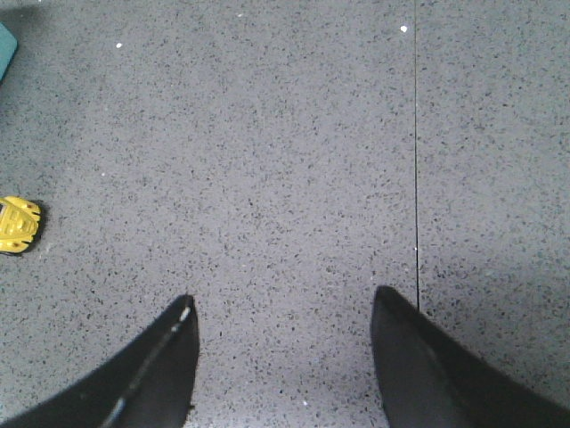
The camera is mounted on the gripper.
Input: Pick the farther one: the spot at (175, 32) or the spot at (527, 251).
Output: the spot at (175, 32)
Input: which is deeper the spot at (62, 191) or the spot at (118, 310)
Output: the spot at (62, 191)
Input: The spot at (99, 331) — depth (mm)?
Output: about 322 mm
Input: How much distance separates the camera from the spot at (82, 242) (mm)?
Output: about 357 mm
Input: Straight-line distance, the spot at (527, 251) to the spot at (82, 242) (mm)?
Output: about 323 mm
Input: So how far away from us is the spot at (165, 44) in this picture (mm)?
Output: about 423 mm
